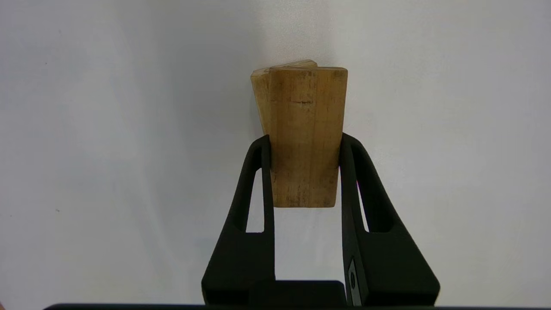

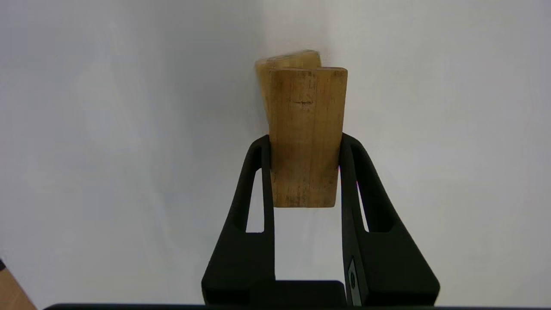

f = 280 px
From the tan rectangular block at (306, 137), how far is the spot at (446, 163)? 0.176 m.
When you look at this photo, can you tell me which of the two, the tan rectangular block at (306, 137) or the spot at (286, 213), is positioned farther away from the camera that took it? The spot at (286, 213).
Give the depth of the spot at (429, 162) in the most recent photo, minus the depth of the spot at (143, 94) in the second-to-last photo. 0.054 m.
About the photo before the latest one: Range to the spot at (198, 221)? 0.217 m.
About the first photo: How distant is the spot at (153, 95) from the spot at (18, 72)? 0.078 m.
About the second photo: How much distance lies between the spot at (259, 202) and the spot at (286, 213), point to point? 0.026 m.
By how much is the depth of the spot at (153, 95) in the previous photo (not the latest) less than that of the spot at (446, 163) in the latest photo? 0.055 m.
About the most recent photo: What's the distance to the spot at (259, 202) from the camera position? 0.227 m.
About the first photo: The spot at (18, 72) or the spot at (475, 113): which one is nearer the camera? The spot at (18, 72).
